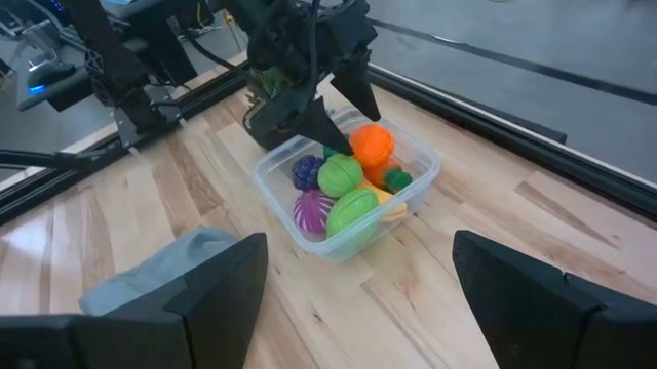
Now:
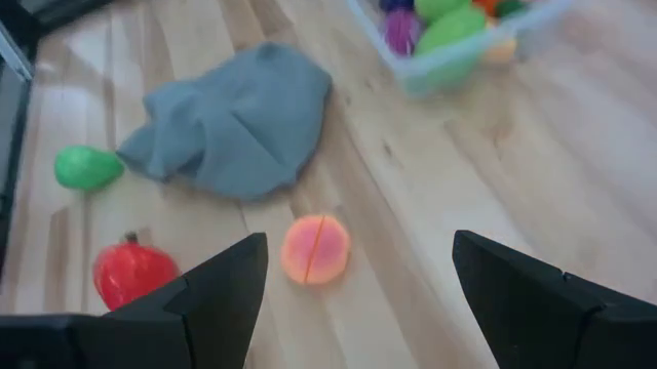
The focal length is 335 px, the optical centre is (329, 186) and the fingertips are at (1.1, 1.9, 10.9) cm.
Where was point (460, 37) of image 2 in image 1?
[361, 216]
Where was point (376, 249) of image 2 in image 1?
out of view
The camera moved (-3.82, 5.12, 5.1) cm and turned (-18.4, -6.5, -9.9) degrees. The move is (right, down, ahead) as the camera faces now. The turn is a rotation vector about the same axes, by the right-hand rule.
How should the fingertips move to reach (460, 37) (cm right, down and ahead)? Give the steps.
In image 1: (361, 216)
Lens distortion: small
With the camera's turn undone = (361, 216) rotated by (18.4, 6.5, 9.9) degrees = (405, 116)
Disparity in y = 116 − 37 = 79 px
Pixels from centre = 116 − 186 = -70 px
Depth = (focal length × move down − pixels from centre × move ahead) / disparity = (335 × 5.12 − (-70) × 5.1) / 79 = (1715.2 − (-357)) / 79 = 2072.2 / 79 = 26.2 cm
Right of the camera ≈ 10.4 cm
Down from the camera ≈ -11.8 cm
Offset = (right, down, depth) − fingertips = (10.4, -11.8, 26.2) − (1.1, 1.9, 10.9) = (9.3, -13.7, 15.3) cm
Between the fingers? no
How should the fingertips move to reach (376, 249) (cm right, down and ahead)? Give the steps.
In image 1: out of view, so can't triangulate
Estimated depth ≈ 26.4 cm
Right of the camera = (x − centre x) × depth / focal length = (376 − 329) × 26.4 / 335 = 3.7 cm
Down from the camera = (y − centre y) × depth / focal length = (249 − 186) × 26.4 / 335 = 5.0 cm
Offset = (right, down, depth) − fingertips = (3.7, 5.0, 26.4) − (1.1, 1.9, 10.9) = (2.6, 3.1, 15.5) cm
Between the fingers? no
